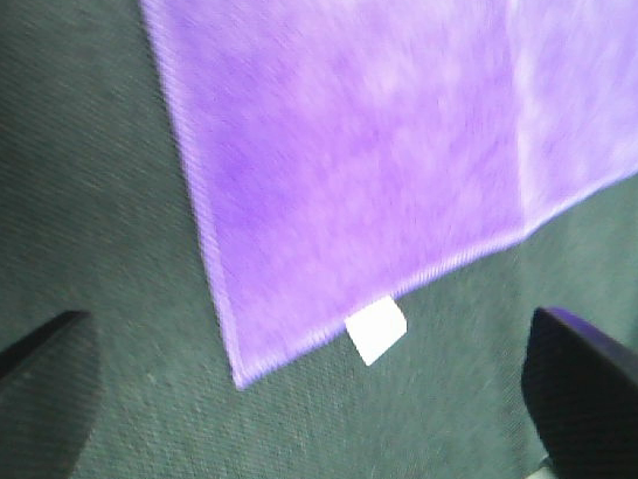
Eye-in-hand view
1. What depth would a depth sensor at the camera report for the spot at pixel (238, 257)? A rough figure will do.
20 cm
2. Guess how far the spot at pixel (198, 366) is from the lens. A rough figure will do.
20 cm
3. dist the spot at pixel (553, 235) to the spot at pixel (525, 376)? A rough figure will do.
24 cm
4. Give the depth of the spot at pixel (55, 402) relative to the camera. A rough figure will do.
10 cm
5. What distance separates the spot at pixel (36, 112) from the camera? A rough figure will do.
15 cm
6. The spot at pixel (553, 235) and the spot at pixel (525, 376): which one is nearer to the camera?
The spot at pixel (525, 376)
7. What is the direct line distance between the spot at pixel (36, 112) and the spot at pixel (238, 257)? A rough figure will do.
8 cm
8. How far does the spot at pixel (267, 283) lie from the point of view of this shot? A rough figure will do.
21 cm
